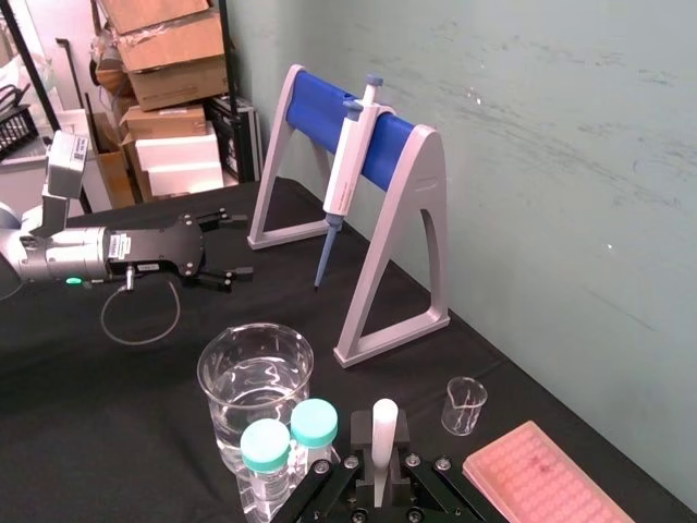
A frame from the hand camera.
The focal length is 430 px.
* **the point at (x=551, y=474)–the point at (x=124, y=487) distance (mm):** 370
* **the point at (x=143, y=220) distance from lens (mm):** 748
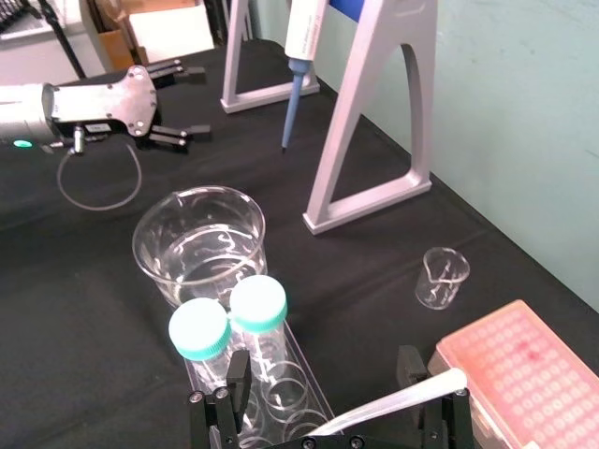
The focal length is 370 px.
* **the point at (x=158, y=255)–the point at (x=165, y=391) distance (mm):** 117
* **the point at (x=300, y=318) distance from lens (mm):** 346
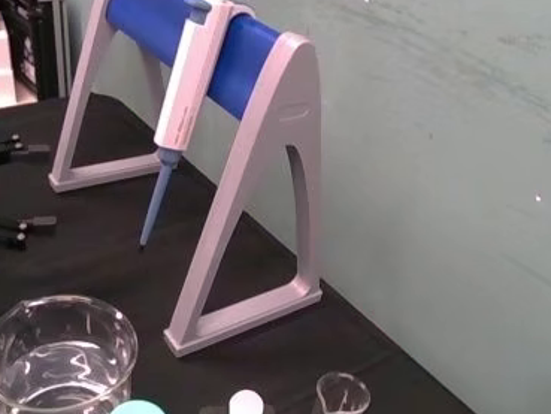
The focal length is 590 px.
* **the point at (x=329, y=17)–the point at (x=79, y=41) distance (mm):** 1004
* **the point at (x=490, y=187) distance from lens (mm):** 744
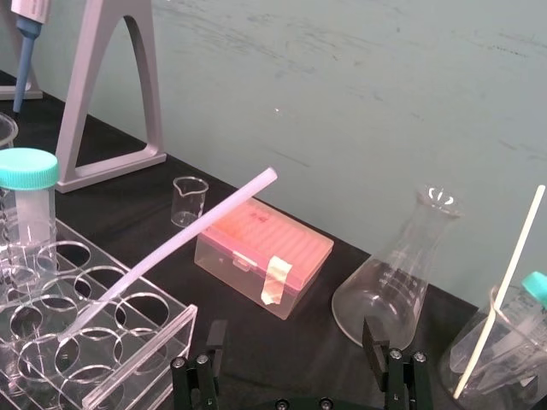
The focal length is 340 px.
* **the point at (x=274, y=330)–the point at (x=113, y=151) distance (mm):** 365
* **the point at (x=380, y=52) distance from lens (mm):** 582
